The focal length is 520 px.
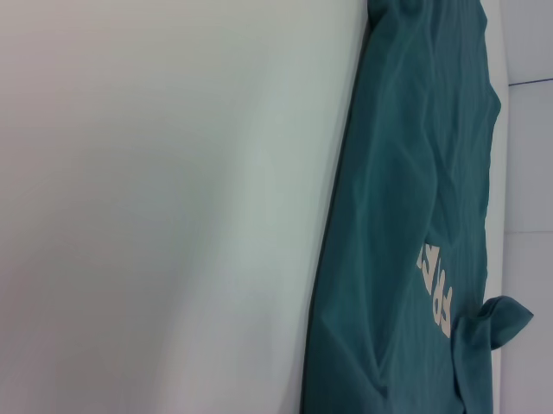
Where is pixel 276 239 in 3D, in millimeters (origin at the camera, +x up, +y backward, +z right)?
(-11, -204, 2)

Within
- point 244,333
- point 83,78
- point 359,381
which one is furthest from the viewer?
point 359,381

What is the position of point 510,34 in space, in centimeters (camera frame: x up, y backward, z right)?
(36.1, -109.0, 49.0)

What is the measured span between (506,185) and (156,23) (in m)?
1.070

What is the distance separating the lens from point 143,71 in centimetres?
14.1

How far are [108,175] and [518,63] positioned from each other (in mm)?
1202

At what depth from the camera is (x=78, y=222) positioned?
0.122 m

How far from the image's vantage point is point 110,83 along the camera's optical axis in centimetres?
13.0

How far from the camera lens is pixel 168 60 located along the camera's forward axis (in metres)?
0.149

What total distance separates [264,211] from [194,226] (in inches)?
1.65

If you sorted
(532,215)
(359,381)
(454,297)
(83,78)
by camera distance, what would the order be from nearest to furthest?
(83,78)
(359,381)
(454,297)
(532,215)

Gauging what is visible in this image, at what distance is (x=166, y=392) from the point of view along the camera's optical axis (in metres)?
0.148

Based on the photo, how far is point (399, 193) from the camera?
11.68 inches

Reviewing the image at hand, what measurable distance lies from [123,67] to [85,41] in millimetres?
12

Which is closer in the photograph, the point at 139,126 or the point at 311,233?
the point at 139,126

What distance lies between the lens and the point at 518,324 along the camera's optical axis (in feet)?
1.824

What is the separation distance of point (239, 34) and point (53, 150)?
0.288ft

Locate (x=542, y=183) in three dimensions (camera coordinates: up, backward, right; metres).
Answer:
(0.054, -1.049, 0.535)

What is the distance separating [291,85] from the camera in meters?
0.214

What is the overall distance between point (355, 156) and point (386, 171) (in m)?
0.040

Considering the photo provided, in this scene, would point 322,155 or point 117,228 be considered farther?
point 322,155

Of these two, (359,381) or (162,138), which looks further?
(359,381)

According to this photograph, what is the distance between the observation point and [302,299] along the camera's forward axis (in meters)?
0.224
